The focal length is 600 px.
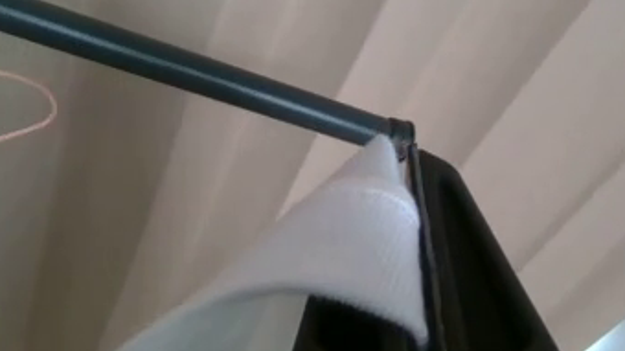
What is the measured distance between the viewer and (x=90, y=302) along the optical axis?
0.893 metres

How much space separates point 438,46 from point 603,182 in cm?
28.6

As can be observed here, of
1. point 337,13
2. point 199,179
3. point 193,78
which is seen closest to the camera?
point 193,78

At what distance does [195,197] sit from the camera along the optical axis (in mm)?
743

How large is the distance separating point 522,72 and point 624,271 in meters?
0.388

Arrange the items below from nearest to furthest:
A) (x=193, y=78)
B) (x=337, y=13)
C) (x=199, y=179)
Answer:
(x=193, y=78)
(x=337, y=13)
(x=199, y=179)

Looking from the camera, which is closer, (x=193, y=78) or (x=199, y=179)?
(x=193, y=78)

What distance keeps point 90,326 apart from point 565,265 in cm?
70.3

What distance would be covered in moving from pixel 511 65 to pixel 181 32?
0.323 m

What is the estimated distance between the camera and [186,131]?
67.5 centimetres

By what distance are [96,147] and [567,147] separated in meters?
0.530

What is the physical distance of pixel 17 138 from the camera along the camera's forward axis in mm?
693

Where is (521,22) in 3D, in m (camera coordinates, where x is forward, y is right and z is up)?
(0.554, 0.196, 0.143)

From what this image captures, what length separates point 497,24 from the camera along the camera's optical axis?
55.7 cm

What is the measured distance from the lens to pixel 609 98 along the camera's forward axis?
1.991ft

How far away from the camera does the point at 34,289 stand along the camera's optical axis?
34.52 inches

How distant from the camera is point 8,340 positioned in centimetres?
96.5

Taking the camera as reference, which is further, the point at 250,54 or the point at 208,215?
the point at 208,215

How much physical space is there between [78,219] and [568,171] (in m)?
0.604

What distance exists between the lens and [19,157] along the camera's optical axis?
2.328ft

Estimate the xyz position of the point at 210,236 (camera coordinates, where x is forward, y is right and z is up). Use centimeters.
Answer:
(78.4, -12.8, -7.8)

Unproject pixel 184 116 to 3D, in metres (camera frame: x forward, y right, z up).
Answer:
(0.661, -0.135, 0.063)

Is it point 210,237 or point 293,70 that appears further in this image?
point 210,237
